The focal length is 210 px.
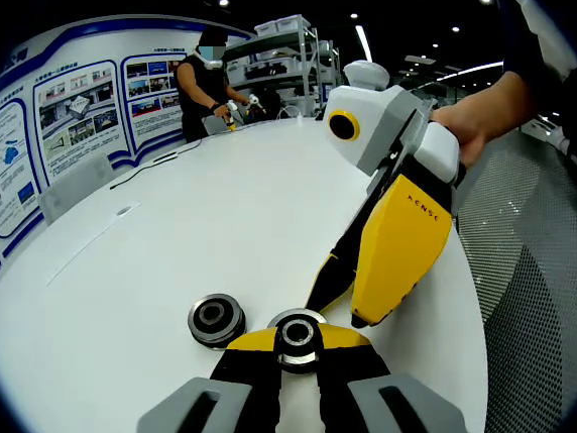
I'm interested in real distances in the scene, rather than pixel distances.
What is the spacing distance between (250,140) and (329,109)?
2.358ft

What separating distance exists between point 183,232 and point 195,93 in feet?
3.932

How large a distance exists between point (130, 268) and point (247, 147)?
569 mm

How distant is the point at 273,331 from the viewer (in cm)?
10.1

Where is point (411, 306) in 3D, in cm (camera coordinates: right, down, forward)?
(9.6, 6.9, 13.7)

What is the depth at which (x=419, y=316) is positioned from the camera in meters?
0.128

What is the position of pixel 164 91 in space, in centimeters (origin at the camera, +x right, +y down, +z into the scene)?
(-139.4, -143.4, 182.1)

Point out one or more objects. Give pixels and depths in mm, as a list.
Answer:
- small metal wheel (298,339): 114 mm
- person (208,78): 1180 mm

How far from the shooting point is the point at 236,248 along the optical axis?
22.6 centimetres

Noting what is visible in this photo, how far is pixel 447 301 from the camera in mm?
132

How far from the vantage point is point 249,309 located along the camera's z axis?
157 millimetres

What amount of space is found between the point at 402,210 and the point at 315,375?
0.110m

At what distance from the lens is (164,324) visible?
0.144 metres

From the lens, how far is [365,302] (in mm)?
69

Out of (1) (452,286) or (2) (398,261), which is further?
(1) (452,286)

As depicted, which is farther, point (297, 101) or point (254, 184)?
point (297, 101)

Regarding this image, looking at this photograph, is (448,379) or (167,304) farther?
(167,304)

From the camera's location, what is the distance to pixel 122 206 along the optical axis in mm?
405
